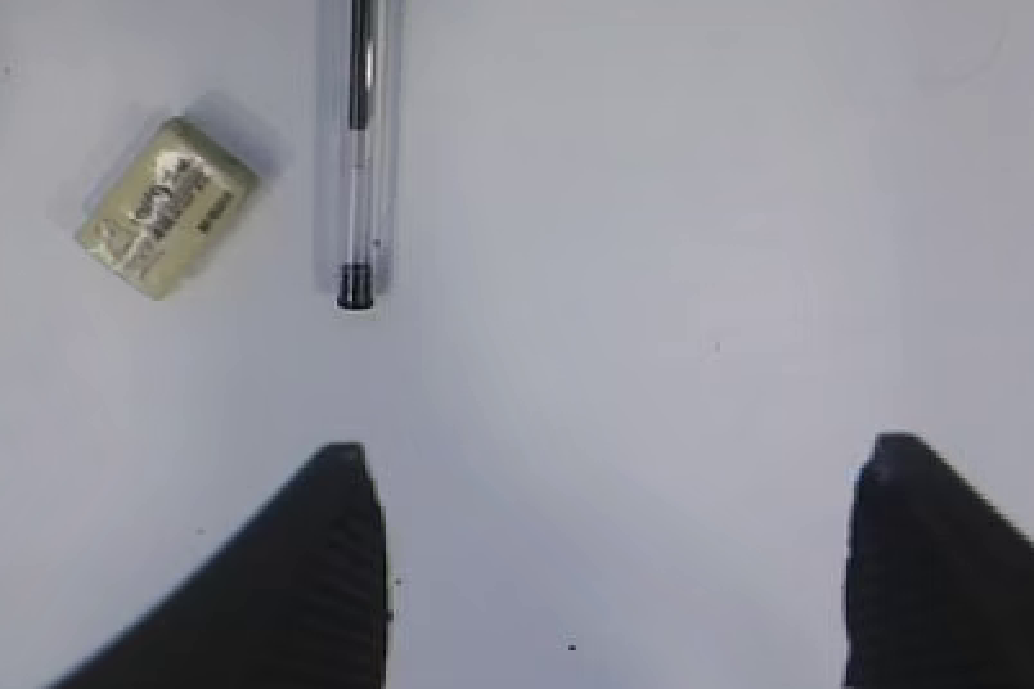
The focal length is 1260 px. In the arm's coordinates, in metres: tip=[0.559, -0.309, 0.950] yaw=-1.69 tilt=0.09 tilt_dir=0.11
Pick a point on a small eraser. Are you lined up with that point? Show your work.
Small eraser: at (181, 196)
Spot straight below the gripper: (611, 86)
Offset right in the image: about -0.088 m
Offset up in the image: about -0.020 m
Image right, in the arm's axes = (cos(yaw), sin(yaw)) = (cos(-1.69), sin(-1.69)) = (-0.119, -0.993)
Image up, in the arm's axes = (-sin(yaw), cos(yaw)) = (0.993, -0.119)
Move = offset right * image right + offset up * image up = -0.088 * (-0.119, -0.993) + (-0.020) * (0.993, -0.119) = (-0.009, 0.090) m
Goal = tip + move = (0.559, -0.309) + (-0.009, 0.090) = (0.550, -0.219) m
Length of the move = sqrt((-0.009)^2 + 0.090^2) = 0.090 m
Lined up (within 0.02 m)? 0.090 >= 0.02, so no
